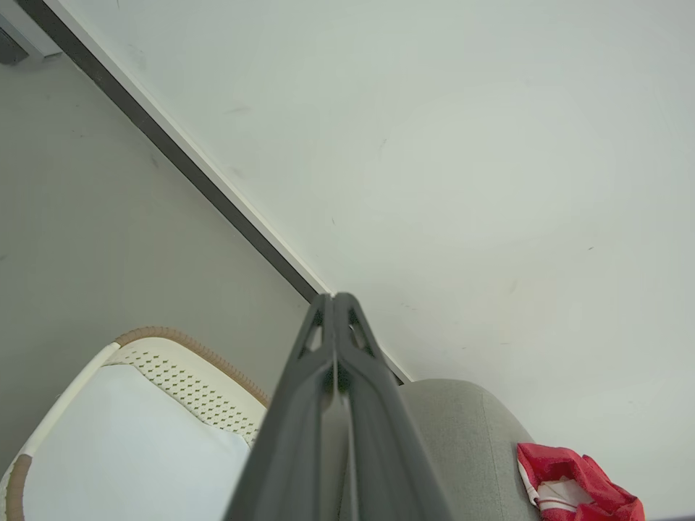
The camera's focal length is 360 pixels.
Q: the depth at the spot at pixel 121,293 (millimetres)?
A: 507 millimetres
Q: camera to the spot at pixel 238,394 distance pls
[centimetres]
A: 44.6 centimetres
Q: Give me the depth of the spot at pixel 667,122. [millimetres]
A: 581 millimetres
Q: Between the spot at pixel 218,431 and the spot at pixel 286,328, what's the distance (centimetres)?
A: 31.8 centimetres
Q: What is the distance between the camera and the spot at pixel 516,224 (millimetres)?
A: 710 millimetres
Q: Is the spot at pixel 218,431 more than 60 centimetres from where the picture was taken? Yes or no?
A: no
